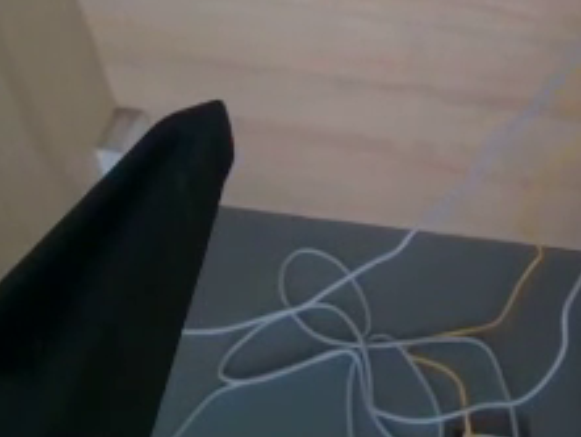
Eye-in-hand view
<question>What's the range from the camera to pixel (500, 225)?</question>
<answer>1.295 metres</answer>
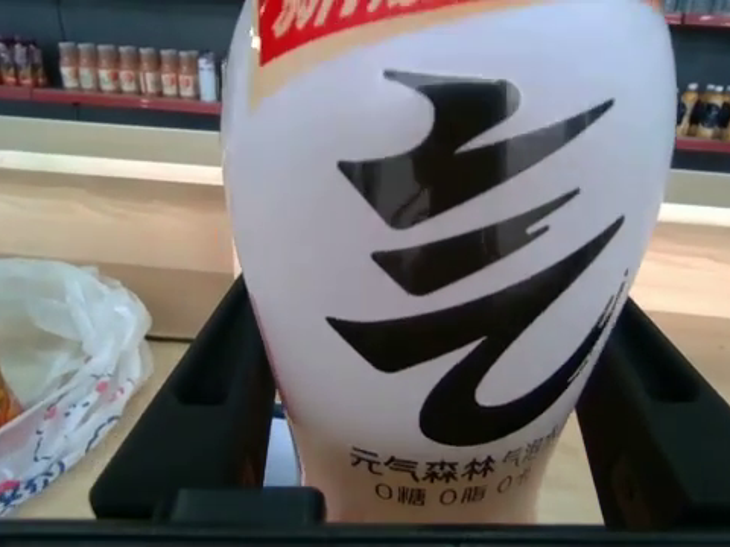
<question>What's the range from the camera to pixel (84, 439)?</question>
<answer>0.347 metres</answer>
